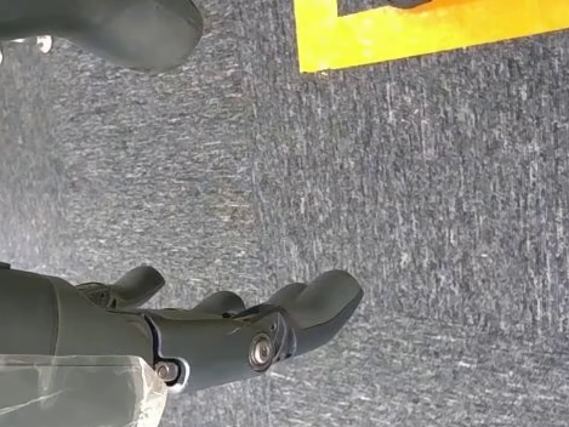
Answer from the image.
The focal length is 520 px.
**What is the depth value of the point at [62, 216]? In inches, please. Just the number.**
40.0

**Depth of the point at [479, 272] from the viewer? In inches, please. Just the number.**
22.7

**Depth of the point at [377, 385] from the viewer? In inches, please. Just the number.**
26.4

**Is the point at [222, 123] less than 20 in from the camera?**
Nope

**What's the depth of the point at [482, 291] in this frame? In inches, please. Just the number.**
22.7

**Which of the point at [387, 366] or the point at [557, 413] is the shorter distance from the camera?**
point at [557, 413]

